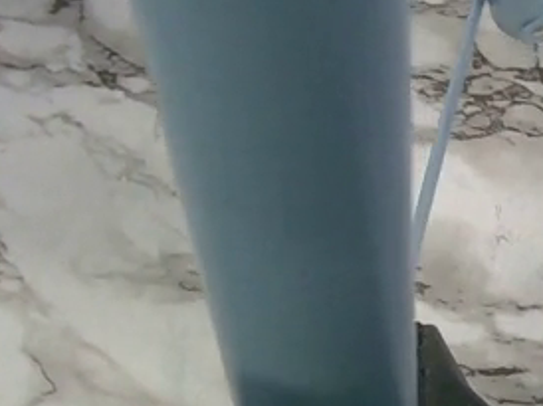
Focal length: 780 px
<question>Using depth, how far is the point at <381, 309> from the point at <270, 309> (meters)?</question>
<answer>0.009 metres.</answer>
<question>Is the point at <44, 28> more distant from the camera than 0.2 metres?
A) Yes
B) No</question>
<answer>A</answer>
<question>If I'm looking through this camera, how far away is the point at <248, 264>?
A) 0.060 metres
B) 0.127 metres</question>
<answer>A</answer>
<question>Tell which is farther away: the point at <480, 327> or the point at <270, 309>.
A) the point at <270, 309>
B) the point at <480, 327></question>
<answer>B</answer>
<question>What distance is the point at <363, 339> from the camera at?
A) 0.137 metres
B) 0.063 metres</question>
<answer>B</answer>
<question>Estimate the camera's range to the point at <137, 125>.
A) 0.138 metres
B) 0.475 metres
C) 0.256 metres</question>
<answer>C</answer>
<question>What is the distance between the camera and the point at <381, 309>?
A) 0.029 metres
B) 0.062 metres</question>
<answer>B</answer>
